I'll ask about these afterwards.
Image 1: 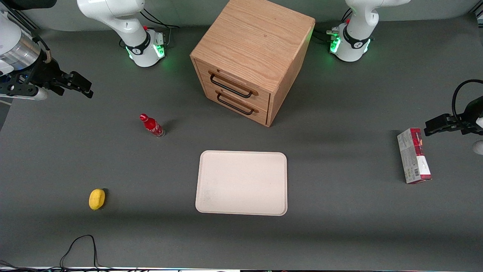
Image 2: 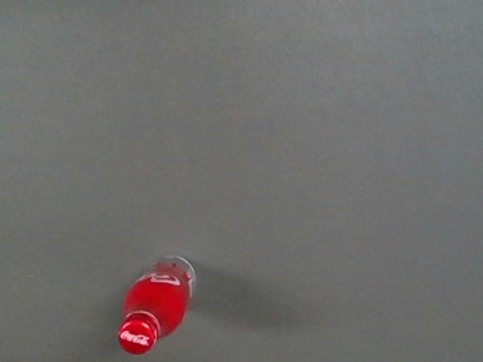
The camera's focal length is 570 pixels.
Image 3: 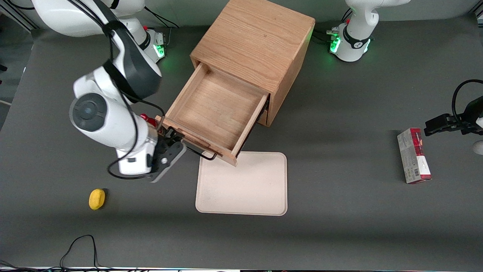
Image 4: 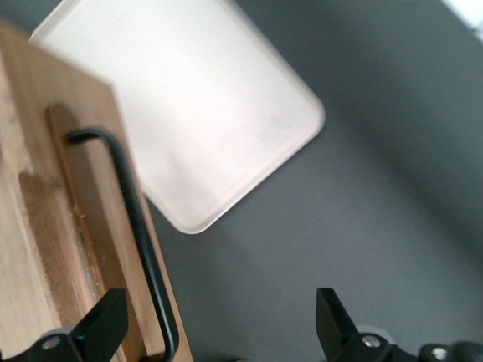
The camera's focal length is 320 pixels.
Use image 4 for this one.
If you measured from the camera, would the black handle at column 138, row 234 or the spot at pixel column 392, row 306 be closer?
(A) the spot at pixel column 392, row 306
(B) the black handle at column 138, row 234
B
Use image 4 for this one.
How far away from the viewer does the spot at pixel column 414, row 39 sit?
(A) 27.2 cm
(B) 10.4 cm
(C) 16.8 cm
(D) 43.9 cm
D
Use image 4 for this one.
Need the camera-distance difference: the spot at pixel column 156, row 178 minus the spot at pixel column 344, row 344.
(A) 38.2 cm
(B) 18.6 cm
A
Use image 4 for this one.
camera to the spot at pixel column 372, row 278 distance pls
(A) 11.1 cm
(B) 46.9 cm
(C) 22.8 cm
B
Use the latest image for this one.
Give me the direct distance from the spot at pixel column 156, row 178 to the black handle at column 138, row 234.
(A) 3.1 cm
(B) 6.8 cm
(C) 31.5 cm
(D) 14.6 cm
C
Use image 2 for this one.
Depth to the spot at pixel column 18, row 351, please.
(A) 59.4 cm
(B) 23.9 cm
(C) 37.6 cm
A
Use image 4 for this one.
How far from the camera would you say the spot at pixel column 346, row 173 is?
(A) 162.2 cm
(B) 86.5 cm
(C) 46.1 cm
C
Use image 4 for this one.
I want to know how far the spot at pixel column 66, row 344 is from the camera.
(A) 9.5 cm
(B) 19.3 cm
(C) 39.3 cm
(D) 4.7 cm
A
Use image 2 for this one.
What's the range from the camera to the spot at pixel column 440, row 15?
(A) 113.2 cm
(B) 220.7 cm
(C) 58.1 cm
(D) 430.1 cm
C
